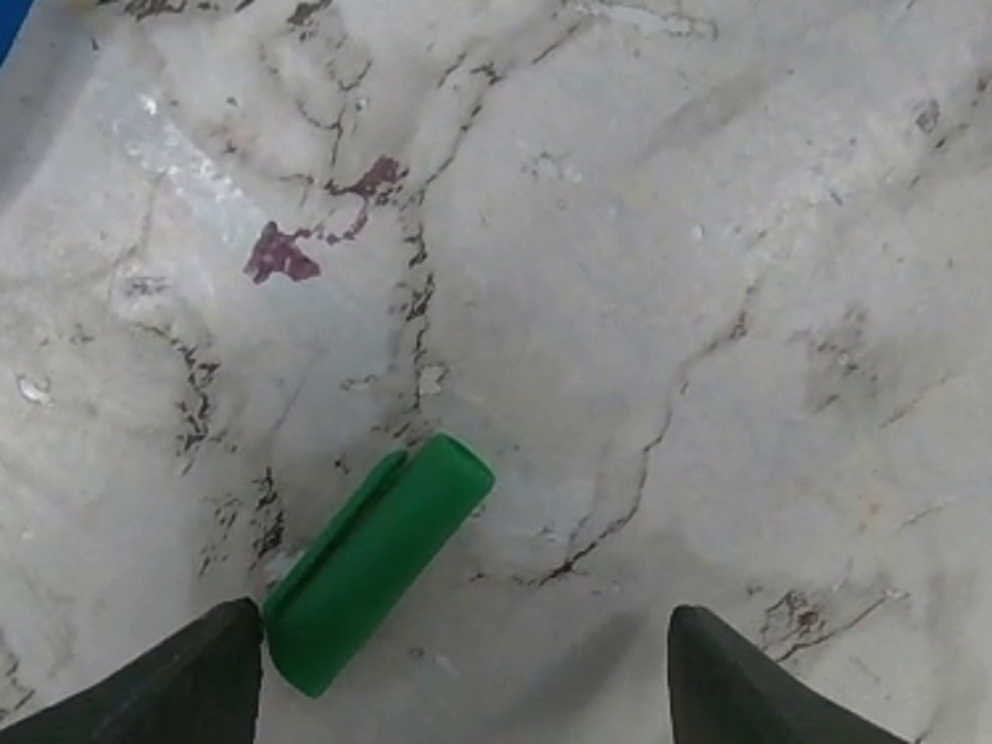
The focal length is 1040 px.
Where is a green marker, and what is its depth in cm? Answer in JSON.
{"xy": [410, 505], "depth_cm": 14.6}
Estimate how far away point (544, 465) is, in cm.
15.4
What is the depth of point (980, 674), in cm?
17.3
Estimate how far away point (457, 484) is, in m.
0.146
